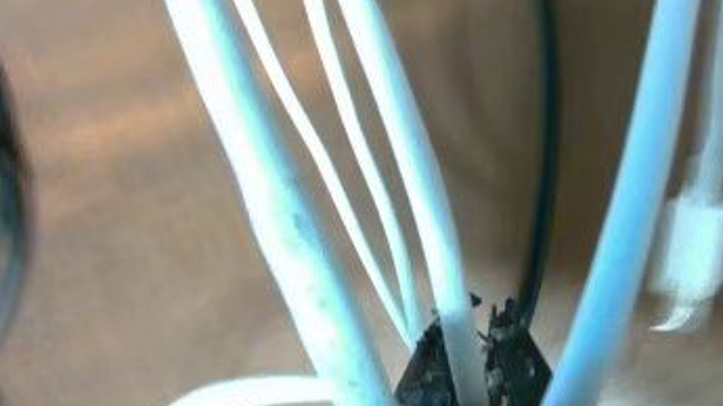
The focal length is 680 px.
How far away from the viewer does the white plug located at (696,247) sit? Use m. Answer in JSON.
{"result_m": 0.144}
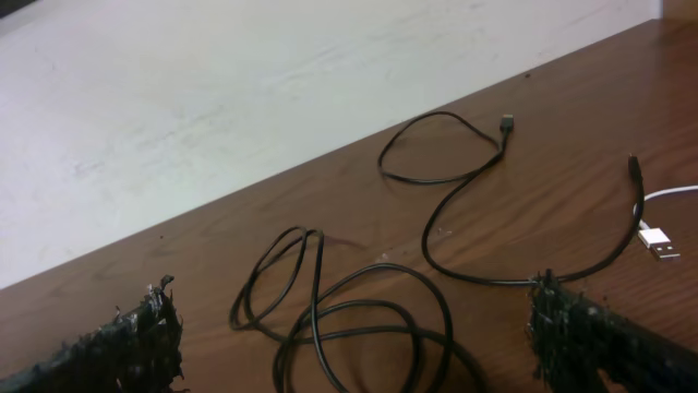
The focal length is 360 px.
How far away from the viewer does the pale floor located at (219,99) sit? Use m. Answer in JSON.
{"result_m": 0.562}
